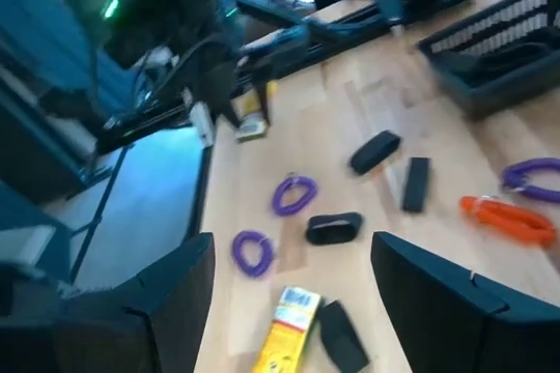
To the gripper's fingertips, which is closer: the yellow box @ <283, 353> or the orange coil @ <518, 222>?
A: the yellow box
B: the orange coil
Answer: A
Versus the yellow box @ <283, 353>, is the purple coil @ <515, 172> further right or further left in the image?
A: left
B: right
Answer: B
can you tell me if the purple coil @ <515, 172> is down or up from the yellow box @ <283, 353> in the picture?
A: up
B: down
Answer: A
